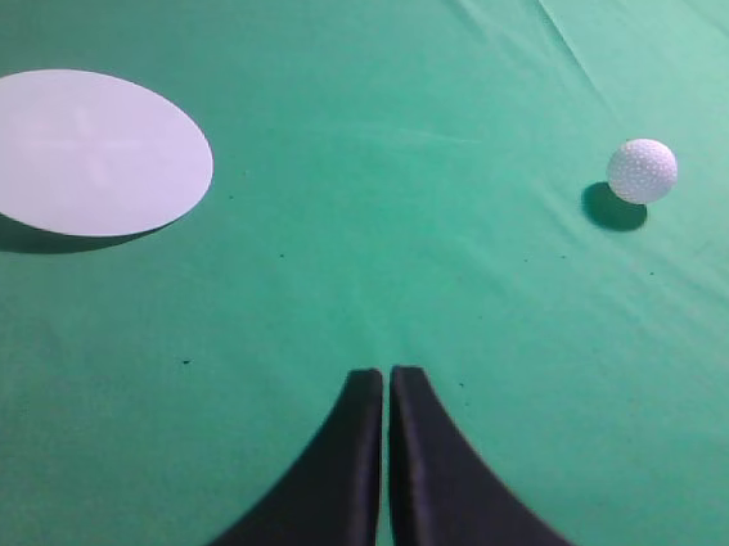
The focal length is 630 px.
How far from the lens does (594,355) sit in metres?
0.305

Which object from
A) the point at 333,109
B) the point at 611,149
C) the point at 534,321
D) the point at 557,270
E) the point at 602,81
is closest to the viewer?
the point at 534,321

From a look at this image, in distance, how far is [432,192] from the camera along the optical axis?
36.1 cm

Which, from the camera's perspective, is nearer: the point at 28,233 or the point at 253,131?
the point at 28,233

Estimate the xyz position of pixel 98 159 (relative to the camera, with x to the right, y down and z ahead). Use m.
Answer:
(-0.129, -0.055, 0.309)

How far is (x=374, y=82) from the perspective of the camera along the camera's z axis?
42.5 centimetres

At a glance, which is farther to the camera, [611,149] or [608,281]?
[611,149]

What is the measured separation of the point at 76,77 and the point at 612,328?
309mm

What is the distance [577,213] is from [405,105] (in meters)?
0.131

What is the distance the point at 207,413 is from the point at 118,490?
3.9cm

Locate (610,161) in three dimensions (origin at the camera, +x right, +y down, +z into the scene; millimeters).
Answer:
(152, -70, 389)

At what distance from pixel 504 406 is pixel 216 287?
0.448ft

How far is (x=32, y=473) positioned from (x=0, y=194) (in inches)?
5.01

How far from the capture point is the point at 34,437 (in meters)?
0.224

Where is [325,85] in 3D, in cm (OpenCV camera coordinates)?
(-2.5, -12.3, 41.0)

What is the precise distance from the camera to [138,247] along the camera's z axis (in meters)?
0.288

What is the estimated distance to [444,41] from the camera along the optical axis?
0.486 metres

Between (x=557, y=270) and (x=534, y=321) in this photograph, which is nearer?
(x=534, y=321)

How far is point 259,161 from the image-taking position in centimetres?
34.6

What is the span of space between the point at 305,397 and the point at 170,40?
267 mm

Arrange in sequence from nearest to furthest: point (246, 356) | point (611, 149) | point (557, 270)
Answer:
point (246, 356)
point (557, 270)
point (611, 149)

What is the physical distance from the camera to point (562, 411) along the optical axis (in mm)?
279

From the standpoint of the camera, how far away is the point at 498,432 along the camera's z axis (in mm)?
265
